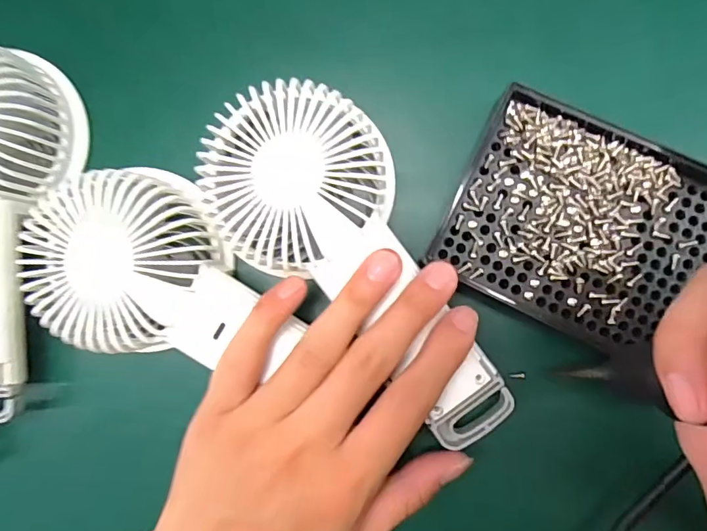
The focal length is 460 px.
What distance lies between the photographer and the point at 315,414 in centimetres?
18.0

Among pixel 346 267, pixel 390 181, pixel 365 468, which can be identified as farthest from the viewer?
pixel 390 181

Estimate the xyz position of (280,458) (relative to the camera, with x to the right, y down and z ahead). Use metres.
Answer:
(-0.028, 0.073, 0.176)

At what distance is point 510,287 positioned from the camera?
0.687 ft

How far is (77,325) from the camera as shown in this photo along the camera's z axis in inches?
7.76

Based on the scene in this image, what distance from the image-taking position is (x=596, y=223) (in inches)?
8.07

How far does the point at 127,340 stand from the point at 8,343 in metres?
0.069

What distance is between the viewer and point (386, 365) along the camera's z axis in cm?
18.1

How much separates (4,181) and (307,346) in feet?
0.540

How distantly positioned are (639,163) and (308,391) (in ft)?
0.565

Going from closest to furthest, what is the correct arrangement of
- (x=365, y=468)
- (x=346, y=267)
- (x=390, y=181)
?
(x=365, y=468), (x=346, y=267), (x=390, y=181)

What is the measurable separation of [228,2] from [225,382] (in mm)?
595

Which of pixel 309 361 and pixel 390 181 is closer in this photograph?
pixel 309 361

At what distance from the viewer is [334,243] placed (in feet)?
0.640

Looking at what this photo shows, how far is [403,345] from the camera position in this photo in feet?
0.606

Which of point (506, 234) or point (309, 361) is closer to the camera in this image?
point (309, 361)

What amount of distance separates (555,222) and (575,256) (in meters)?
0.017

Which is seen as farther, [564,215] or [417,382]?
[564,215]

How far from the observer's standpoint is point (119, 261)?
0.195 meters

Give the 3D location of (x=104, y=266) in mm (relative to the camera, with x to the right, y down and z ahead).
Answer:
(-105, 0, 196)

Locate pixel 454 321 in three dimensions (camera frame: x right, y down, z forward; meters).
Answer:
(0.042, 0.023, 0.192)

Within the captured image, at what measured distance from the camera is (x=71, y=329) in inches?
7.76

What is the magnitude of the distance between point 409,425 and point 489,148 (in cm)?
12.6
